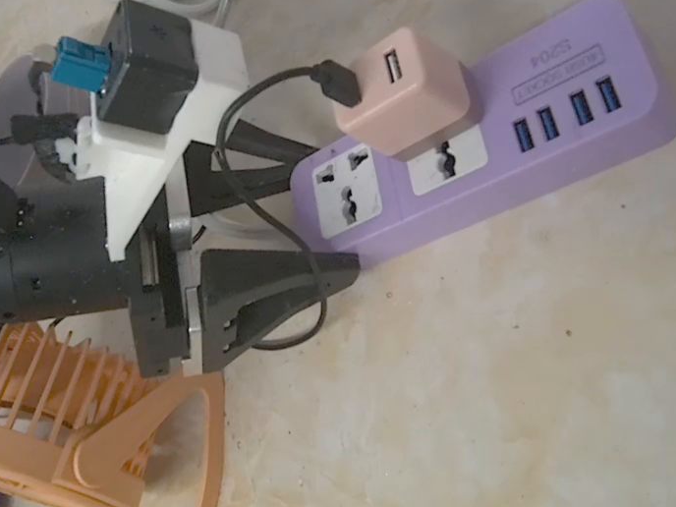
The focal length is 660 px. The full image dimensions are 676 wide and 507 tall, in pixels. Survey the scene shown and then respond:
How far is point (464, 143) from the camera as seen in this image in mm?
258

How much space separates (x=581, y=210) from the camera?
26.1 cm

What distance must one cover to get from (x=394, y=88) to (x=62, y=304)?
15.1cm

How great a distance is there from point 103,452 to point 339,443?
106mm

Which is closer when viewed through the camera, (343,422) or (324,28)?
(343,422)

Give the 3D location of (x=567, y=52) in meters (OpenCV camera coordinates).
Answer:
(0.081, -0.068, 0.238)

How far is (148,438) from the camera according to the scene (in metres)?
0.338

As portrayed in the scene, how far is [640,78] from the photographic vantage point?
8.90 inches

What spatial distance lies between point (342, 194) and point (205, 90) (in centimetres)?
10.0

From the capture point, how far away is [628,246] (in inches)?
9.87

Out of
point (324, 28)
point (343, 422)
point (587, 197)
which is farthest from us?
point (324, 28)

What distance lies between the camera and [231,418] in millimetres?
358

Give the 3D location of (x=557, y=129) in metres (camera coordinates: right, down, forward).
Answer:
(0.077, -0.043, 0.240)

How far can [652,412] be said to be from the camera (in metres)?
0.241

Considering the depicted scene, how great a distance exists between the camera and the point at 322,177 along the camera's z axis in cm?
29.8

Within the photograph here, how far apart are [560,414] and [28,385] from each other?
224mm

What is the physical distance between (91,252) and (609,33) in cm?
20.4

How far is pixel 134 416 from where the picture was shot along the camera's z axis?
0.321 meters

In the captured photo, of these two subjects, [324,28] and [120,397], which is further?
[324,28]

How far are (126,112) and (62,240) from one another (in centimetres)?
7.0

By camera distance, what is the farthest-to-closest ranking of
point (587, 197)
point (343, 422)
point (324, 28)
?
1. point (324, 28)
2. point (343, 422)
3. point (587, 197)

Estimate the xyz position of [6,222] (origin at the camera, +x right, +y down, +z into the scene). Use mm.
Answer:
(-126, -11, 240)

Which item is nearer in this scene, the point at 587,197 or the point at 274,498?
the point at 587,197
